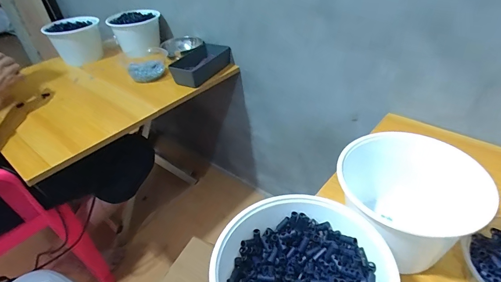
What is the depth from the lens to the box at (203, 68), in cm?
89.4
